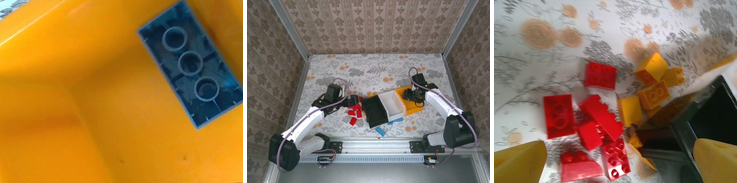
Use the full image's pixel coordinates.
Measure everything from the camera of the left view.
What's the depth to the spot at pixel (35, 177) in centimeters? -> 12.2
depth check: the spot at pixel (37, 27) beyond the spot at pixel (219, 138)? Return a boolean. -> false
distance from camera to the spot at pixel (85, 157) in centimeters? -> 16.4
Distance of the spot at pixel (37, 27) relative to the spot at pixel (35, 177) in centimeters? -> 6.8
What's the distance to the spot at pixel (175, 129) from the camera position in centimeters? -> 16.0
Let me know the depth of the spot at pixel (175, 155). In centimeters, please. -> 16.1
Depth reading at the spot at pixel (116, 46) in centimeters? -> 15.7
Estimate how far the spot at pixel (219, 138) lies from the spot at pixel (85, 157) in the physical scene. In centimeters, please. -> 8.7
